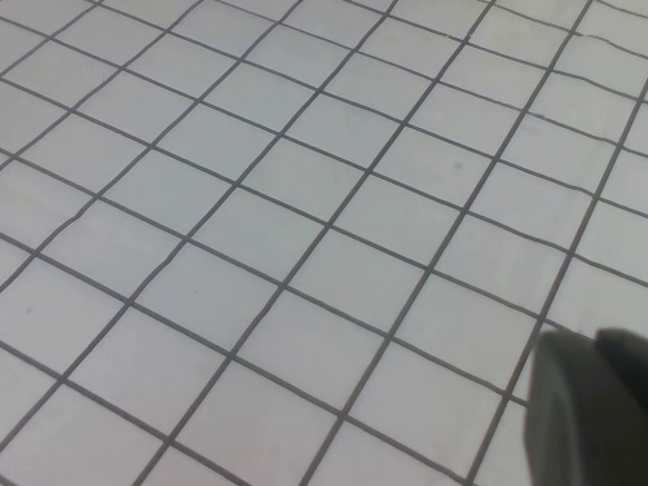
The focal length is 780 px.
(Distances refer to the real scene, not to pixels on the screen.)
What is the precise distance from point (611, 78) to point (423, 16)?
4.18 inches

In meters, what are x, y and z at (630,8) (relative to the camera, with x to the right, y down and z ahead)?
(0.174, -0.134, 0.457)

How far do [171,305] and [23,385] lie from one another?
62mm

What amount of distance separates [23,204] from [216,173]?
0.281 ft

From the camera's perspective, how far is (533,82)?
1.346ft

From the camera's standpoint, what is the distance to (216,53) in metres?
0.416

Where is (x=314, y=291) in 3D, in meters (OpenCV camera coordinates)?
(-0.004, 0.020, 0.316)

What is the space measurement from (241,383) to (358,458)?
0.167 ft

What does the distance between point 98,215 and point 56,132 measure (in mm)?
61

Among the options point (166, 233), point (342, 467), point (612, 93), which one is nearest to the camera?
point (342, 467)

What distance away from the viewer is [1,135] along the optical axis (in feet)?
1.210

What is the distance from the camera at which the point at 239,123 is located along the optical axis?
1.249ft

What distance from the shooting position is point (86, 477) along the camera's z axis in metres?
0.262

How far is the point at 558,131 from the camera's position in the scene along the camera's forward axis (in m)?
0.386

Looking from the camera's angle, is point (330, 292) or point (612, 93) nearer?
point (330, 292)

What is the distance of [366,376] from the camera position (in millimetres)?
292

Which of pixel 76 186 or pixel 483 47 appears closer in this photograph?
pixel 76 186

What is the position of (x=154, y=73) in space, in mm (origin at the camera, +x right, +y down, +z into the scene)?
(-88, -89, 404)

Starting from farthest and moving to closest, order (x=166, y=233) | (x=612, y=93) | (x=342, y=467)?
(x=612, y=93)
(x=166, y=233)
(x=342, y=467)

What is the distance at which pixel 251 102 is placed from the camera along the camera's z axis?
1.284 feet

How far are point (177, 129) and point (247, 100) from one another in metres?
0.040

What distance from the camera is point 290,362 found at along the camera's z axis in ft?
0.967
